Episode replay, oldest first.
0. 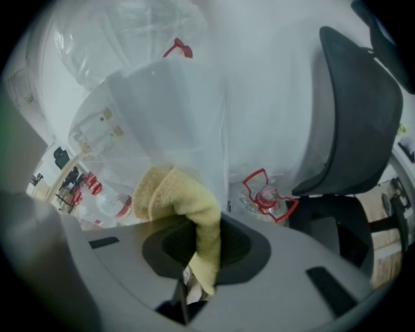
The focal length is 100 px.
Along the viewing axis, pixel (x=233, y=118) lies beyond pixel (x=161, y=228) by 0.215 meters.
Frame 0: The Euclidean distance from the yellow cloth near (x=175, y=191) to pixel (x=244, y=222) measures 0.065 meters.
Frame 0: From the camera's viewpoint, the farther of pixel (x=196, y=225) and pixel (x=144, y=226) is pixel (x=196, y=225).
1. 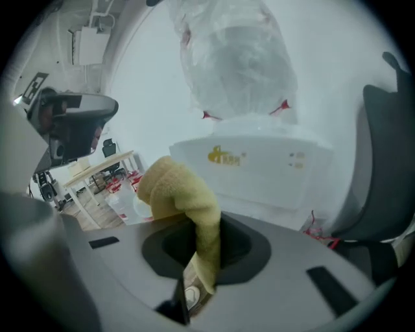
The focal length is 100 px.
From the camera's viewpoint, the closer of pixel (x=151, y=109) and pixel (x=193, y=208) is pixel (x=193, y=208).
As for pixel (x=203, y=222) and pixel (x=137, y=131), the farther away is pixel (x=137, y=131).
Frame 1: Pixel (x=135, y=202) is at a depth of 0.667 meters.
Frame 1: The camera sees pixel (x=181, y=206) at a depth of 0.083 meters.
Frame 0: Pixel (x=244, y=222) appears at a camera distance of 0.075 meters.
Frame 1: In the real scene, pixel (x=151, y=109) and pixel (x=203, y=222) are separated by 0.861 meters, point to point.
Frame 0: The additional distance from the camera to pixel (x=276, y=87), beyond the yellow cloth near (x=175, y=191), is 0.113 meters.
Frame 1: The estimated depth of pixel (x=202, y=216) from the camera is 0.081 meters.
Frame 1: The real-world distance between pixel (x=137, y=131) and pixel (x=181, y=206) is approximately 1.226 meters.
